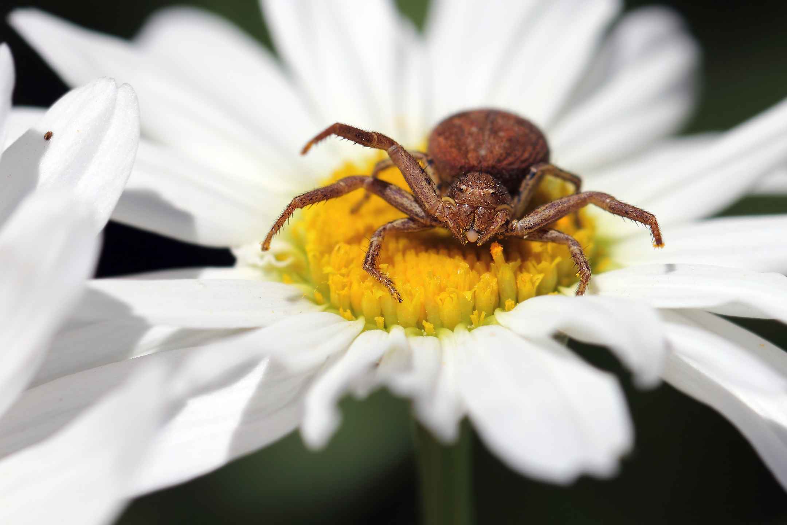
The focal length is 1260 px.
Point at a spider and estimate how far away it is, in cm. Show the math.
Position in the image: (469, 188)
Opposite edges: (296, 197), (655, 220)
Size in pixels = √((655 - 296)² + (220 - 197)²) = 360 px
True size ≈ 1.5 cm
Distance = focal length · true size / size in pixels = 1260 · 1.5 / 360 = 5.2 cm
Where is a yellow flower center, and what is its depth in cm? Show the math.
Position in the image: (426, 264)
Opposite edges: (287, 266), (601, 268)
Size in pixels = √((601 - 287)² + (268 - 266)²) = 314 px
True size ≈ 1.3 cm
Distance = focal length · true size / size in pixels = 1260 · 1.3 / 314 = 5.2 cm
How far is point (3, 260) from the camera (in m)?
0.04
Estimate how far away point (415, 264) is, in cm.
5.2
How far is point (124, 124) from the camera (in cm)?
4.7
